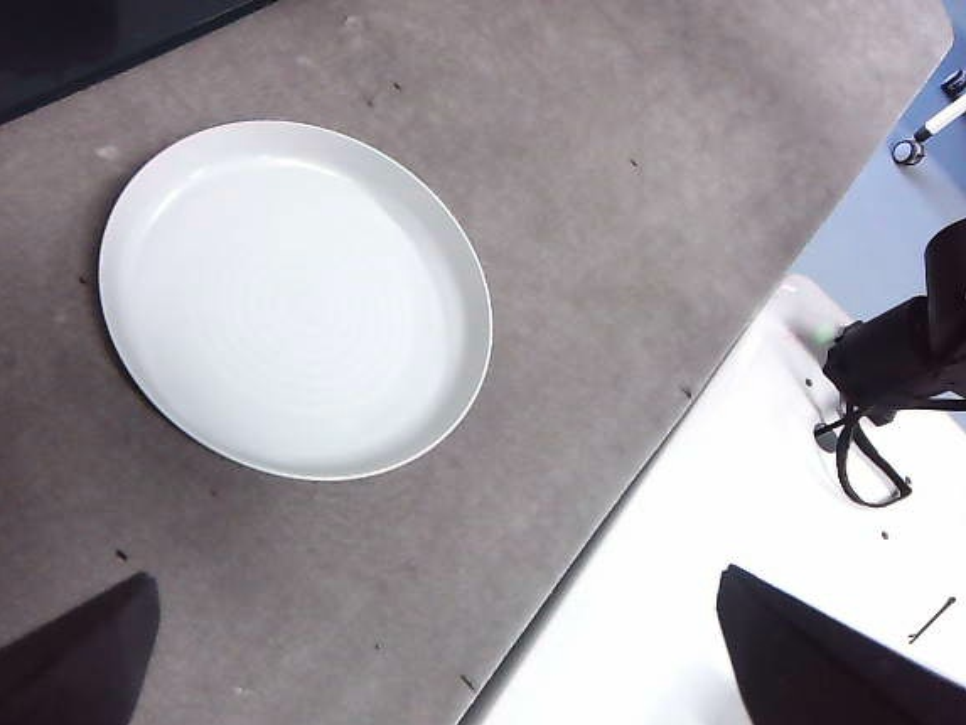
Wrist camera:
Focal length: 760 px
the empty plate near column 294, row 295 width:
7.4 inches
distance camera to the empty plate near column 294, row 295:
14.8 inches
